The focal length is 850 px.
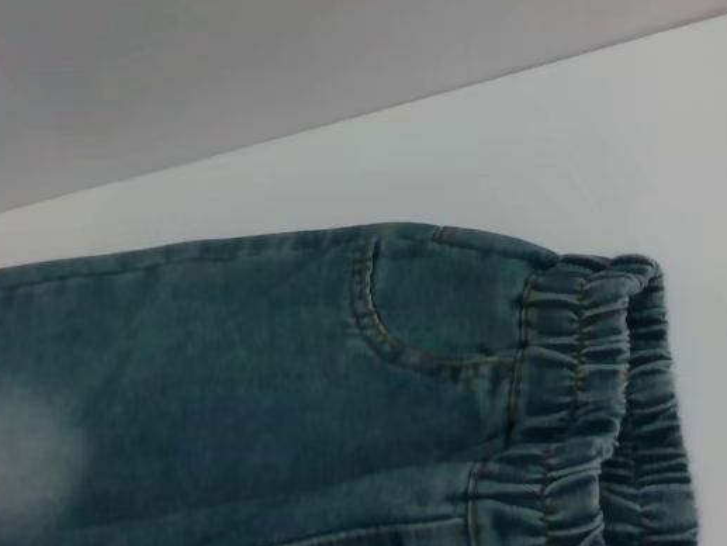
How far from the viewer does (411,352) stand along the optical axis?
0.350 metres

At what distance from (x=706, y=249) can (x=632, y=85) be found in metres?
0.107

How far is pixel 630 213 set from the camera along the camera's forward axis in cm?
36.2

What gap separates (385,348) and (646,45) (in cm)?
20.4

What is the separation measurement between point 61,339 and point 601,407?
0.273 meters

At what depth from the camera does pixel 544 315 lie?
12.75 inches

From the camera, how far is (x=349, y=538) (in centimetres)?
29.0

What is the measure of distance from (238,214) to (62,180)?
124 millimetres

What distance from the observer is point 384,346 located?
357 mm

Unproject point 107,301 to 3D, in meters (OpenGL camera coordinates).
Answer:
(-0.129, -0.015, -0.438)

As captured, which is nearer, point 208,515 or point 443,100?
point 208,515

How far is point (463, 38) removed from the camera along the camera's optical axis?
428 millimetres

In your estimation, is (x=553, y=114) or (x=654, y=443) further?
(x=553, y=114)

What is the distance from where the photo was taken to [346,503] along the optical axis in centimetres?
29.3

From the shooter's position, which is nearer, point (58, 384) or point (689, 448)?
point (689, 448)

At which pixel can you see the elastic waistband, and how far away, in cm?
(584, 421), 29.5 cm

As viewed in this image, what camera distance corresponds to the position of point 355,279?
381 millimetres

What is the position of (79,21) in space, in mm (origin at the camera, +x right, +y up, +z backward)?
(-133, 118, -412)
